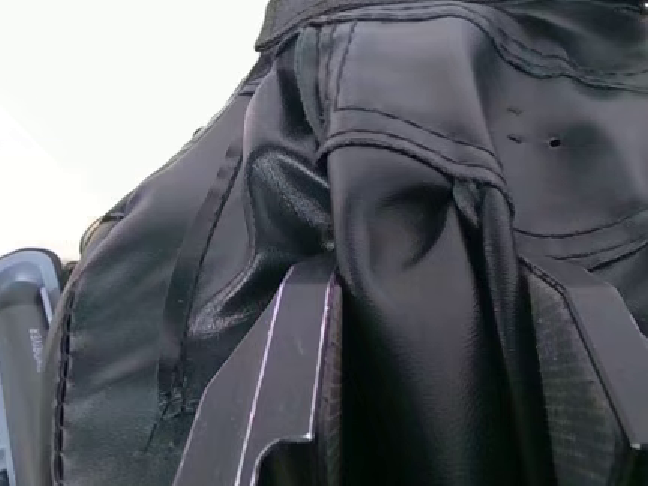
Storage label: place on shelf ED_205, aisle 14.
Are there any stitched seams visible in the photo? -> Yes, there are
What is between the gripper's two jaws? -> Black leather-like material
How far off is the bag at (426,377) from whoever took this picture, in cm? Round it. Write numbers in words. -> Eight centimetres.
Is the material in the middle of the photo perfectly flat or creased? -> Creased
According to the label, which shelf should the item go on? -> It should go on shelf ED_205.
